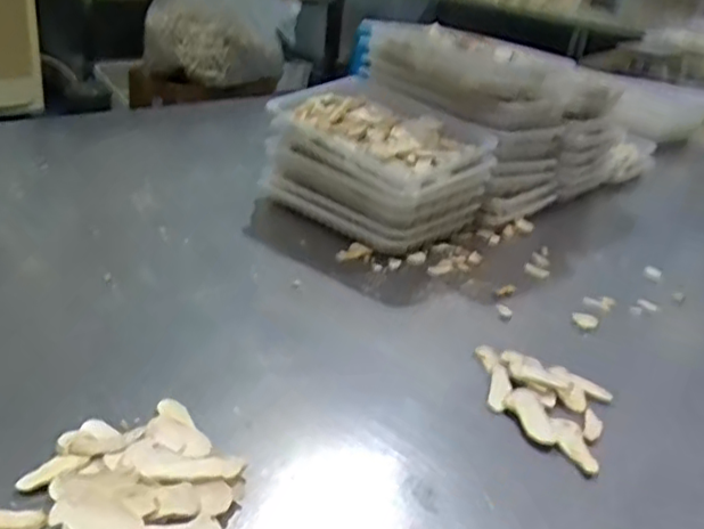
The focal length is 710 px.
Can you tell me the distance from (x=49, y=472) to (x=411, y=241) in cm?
45.4

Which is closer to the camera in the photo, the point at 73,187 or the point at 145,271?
the point at 145,271

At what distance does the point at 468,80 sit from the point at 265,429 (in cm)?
51.8

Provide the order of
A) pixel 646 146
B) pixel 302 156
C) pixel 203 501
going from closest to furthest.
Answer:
pixel 203 501 → pixel 302 156 → pixel 646 146

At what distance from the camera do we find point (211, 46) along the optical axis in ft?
9.185

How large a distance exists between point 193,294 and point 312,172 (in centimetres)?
23.5

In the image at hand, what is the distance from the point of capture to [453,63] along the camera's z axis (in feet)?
2.895

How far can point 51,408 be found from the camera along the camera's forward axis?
0.486 m

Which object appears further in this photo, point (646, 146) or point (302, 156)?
point (646, 146)

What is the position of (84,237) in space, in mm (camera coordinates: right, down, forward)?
(-280, -28, 741)

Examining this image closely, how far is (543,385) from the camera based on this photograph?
0.560m

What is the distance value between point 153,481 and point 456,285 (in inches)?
16.33

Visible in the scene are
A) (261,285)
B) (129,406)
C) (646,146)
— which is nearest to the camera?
(129,406)

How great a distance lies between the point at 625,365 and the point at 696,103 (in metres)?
0.851

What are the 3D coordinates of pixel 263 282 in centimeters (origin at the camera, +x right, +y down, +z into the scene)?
(-8.5, 1.7, 68.0)

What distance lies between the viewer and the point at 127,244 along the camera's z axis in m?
0.722

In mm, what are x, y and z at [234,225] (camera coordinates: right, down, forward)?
(-132, -44, 794)

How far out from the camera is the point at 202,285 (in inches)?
26.14

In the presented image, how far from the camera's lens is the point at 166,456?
0.430m

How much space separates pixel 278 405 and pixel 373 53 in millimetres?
547

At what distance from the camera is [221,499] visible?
414 mm

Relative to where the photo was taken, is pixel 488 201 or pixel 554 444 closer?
pixel 554 444

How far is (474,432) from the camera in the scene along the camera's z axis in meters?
0.522
